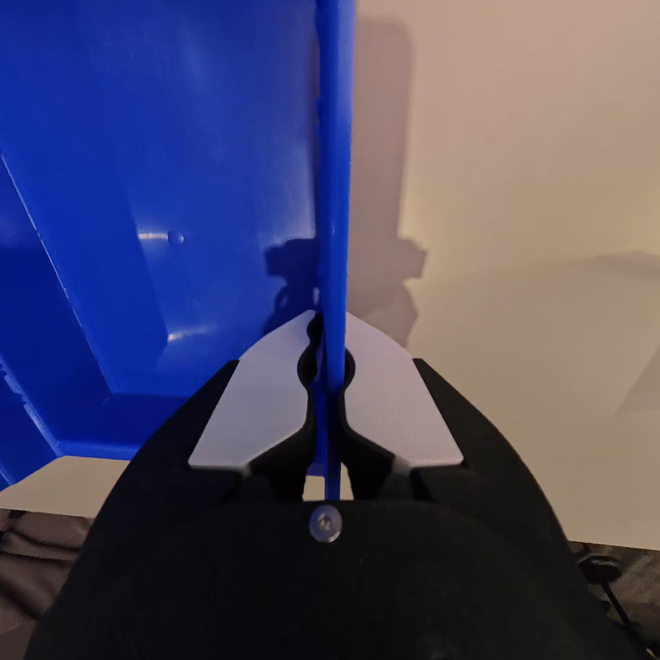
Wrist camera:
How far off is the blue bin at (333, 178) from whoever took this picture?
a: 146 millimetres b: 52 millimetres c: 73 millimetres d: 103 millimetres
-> c
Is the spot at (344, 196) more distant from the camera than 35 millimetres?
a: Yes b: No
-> a
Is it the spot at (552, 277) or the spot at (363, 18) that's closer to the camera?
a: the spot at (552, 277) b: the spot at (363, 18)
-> b
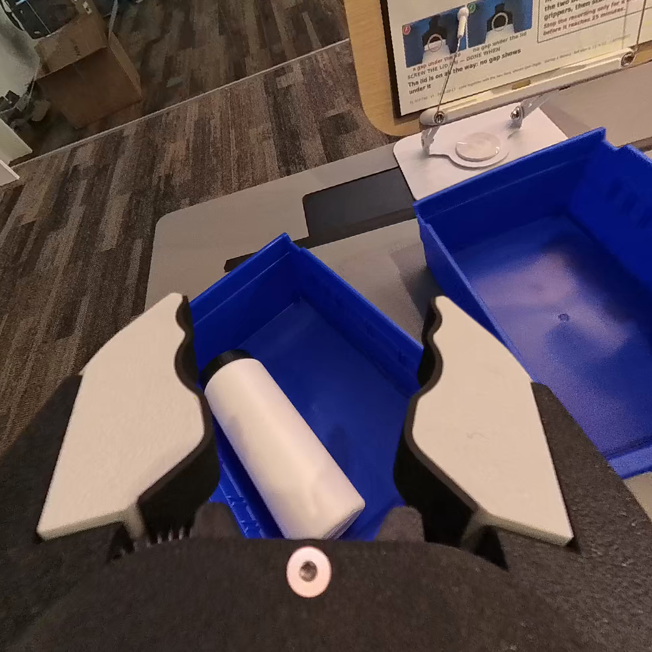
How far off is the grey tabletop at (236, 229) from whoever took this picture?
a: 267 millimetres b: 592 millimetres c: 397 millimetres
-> b
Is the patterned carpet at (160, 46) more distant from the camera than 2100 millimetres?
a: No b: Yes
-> b
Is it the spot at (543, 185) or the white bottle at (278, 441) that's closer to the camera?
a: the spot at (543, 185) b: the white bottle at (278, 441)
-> b
